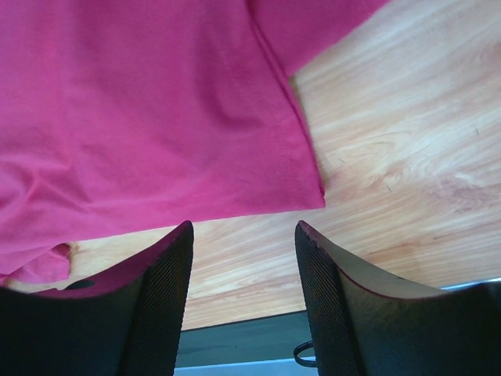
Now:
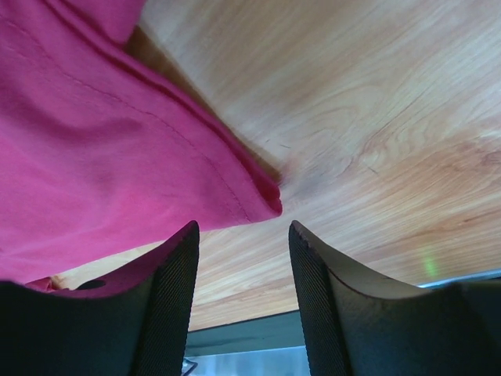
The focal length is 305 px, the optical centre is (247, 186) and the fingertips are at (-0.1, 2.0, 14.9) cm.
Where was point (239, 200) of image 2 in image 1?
[302, 191]
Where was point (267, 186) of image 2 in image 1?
[321, 185]
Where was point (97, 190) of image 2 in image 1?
[204, 164]
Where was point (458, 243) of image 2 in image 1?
[426, 257]
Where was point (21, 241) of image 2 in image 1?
[113, 195]
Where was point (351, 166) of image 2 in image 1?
[377, 182]
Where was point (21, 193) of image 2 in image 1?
[137, 156]
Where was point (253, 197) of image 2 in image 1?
[313, 189]
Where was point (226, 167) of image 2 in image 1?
[302, 165]
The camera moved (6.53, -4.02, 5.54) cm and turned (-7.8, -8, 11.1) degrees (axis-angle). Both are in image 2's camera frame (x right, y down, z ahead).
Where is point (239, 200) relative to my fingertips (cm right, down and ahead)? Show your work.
Same point in image 1: (302, 191)
Lens distortion: small
Corrected for the turn = (302, 191) rotated by (7.8, 8, -11.1) degrees = (344, 133)
Parallax in x = 344 - 239 = 105 px
Pixels from centre = 344 - 247 = 97 px
Depth = (focal length · move right - pixels from centre · move ahead) / parallax = (305 · 6.53 - 97 · 5.54) / 105 = (1991.65 - 537.38) / 105 = 1454.27 / 105 = 13.9 cm
Right of the camera = (x - centre x) · depth / focal length = (239 - 247) · 13.9 / 305 = -0.4 cm
Down from the camera = (y - centre y) · depth / focal length = (200 - 186) · 13.9 / 305 = 0.6 cm
Offset = (right, down, depth) - fingertips = (-0.4, 0.6, 13.9) - (-0.1, 2.0, 14.9) = (-0.3, -1.4, -1.0) cm
Between the fingers? maybe
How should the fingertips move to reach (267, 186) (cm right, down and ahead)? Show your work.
Same point in image 1: (321, 185)
Lens distortion: small
Corrected for the turn = (321, 185) rotated by (7.8, 8, -11.1) degrees = (363, 123)
Parallax in x = 363 - 267 = 96 px
Pixels from centre = 363 - 247 = 116 px
Depth = (focal length · move right - pixels from centre · move ahead) / parallax = (305 · 6.53 - 116 · 5.54) / 96 = (1991.65 - 642.64) / 96 = 1349.01 / 96 = 14.1 cm
Right of the camera = (x - centre x) · depth / focal length = (267 - 247) · 14.1 / 305 = 0.9 cm
Down from the camera = (y - centre y) · depth / focal length = (186 - 186) · 14.1 / 305 = 0.0 cm
Offset = (right, down, depth) - fingertips = (0.9, 0.0, 14.1) - (-0.1, 2.0, 14.9) = (1.0, -2.0, -0.8) cm
Between the fingers? no
